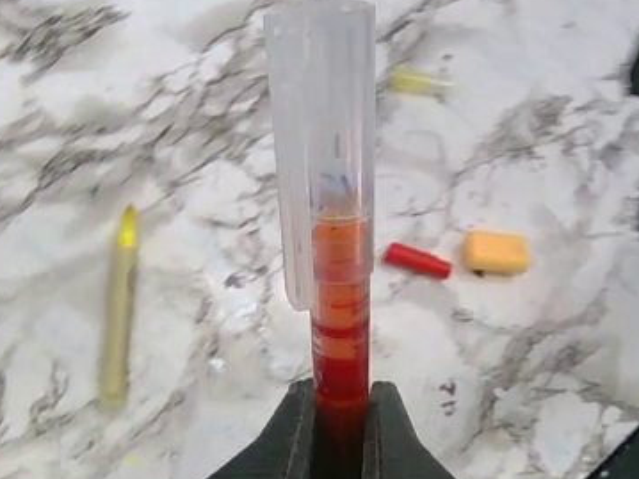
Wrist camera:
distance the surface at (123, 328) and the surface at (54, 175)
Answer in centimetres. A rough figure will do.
about 9 centimetres
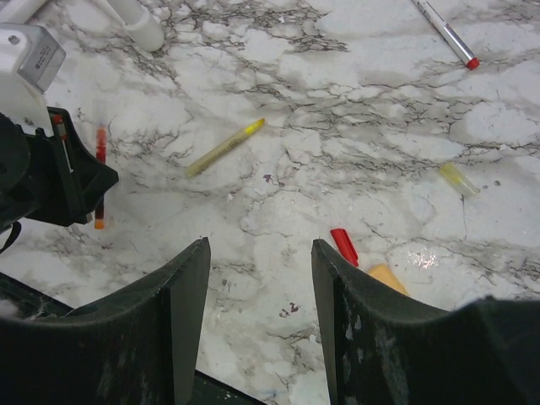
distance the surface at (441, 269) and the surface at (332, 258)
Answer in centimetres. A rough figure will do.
about 24 centimetres
